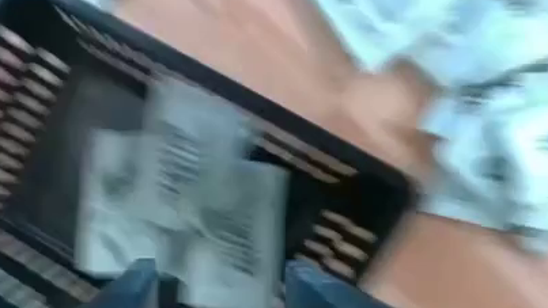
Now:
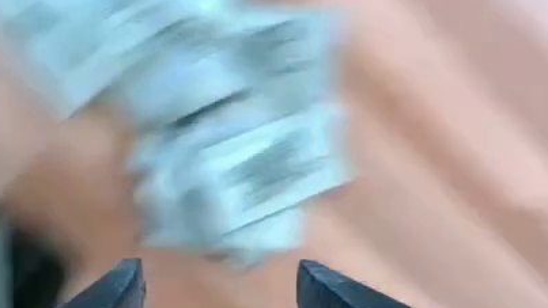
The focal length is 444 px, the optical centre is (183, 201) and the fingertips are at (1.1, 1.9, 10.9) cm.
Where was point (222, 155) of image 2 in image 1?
[531, 122]
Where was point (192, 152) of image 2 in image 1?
[495, 117]
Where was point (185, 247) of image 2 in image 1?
[472, 219]
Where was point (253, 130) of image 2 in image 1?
out of view
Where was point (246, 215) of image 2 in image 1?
out of view
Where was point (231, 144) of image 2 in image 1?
[542, 111]
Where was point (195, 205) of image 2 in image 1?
[495, 175]
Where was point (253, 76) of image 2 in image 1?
out of view
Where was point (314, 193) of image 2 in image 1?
out of view
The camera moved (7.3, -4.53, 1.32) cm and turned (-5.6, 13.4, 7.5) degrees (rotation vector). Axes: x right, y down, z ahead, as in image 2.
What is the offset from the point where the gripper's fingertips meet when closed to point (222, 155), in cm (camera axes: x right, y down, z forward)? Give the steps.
In image 1: (531, 122)
Lens distortion: small
Without the rotation = (531, 122) rotated by (5.6, -13.4, -7.5) degrees = (380, 56)
Shift in x = 380 - 222 = 158 px
Pixels from centre = 380 - 183 = 197 px
Depth = (focal length × move right - pixels from centre × move ahead) / shift = (444 × 7.3 - 197 × 1.32) / 158 = (3241.2 - 260.04) / 158 = 2981.16 / 158 = 18.9 cm
Right of the camera = (x - centre x) × depth / focal length = (222 - 183) × 18.9 / 444 = 1.7 cm
Down from the camera = (y - centre y) × depth / focal length = (155 - 201) × 18.9 / 444 = -2.0 cm
From the fingertips = (right, down, depth) - fingertips = (1.7, -2.0, 18.9) - (1.1, 1.9, 10.9) = (0.6, -3.9, 8.0) cm
Between the fingers? no
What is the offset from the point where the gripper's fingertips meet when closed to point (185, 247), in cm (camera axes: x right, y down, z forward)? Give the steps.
In image 1: (472, 219)
Lens distortion: small
Without the rotation = (472, 219) rotated by (5.6, -13.4, -7.5) degrees = (340, 148)
Shift in x = 340 - 185 = 155 px
Pixels from centre = 340 - 183 = 157 px
Depth = (focal length × move right - pixels from centre × move ahead) / shift = (444 × 7.3 - 157 × 1.32) / 155 = (3241.2 - 207.24) / 155 = 3033.96 / 155 = 19.6 cm
Right of the camera = (x - centre x) × depth / focal length = (185 - 183) × 19.6 / 444 = 0.1 cm
Down from the camera = (y - centre y) × depth / focal length = (247 - 201) × 19.6 / 444 = 2.0 cm
From the fingertips = (right, down, depth) - fingertips = (0.1, 2.0, 19.6) - (1.1, 1.9, 10.9) = (-1.0, 0.1, 8.7) cm
Between the fingers? no
